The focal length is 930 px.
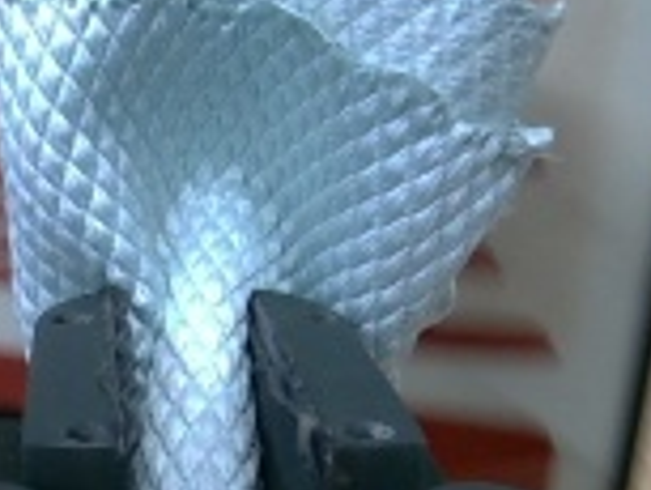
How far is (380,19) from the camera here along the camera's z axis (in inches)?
3.86

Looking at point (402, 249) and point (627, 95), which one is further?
point (627, 95)

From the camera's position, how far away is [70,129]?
95mm

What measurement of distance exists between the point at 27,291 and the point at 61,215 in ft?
0.044

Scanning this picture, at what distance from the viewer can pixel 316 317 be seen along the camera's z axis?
96mm

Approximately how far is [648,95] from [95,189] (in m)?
0.072

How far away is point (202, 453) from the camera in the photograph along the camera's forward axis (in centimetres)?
8.8

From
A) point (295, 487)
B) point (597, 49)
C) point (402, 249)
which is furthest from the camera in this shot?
point (597, 49)

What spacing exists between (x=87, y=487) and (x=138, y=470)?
0.053 ft

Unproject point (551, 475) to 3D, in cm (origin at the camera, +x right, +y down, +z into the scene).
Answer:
(3.4, 3.6, 15.4)

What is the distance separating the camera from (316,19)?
3.87 inches

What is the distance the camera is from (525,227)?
0.456 ft

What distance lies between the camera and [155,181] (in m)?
0.100

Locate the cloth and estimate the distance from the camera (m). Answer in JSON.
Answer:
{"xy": [253, 134], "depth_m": 0.101}

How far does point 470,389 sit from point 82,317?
0.077m

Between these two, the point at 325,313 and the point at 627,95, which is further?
the point at 627,95

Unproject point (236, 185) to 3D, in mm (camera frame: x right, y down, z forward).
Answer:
(-10, -6, 103)

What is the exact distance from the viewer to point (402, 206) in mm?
101
